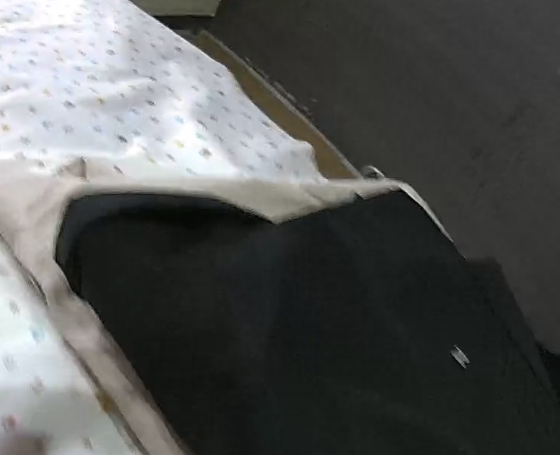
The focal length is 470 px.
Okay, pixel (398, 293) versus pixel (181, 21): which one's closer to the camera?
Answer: pixel (398, 293)
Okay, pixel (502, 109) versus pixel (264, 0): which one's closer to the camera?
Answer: pixel (502, 109)
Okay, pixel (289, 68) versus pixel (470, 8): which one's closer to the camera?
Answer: pixel (470, 8)
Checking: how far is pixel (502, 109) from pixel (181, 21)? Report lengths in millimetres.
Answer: 972
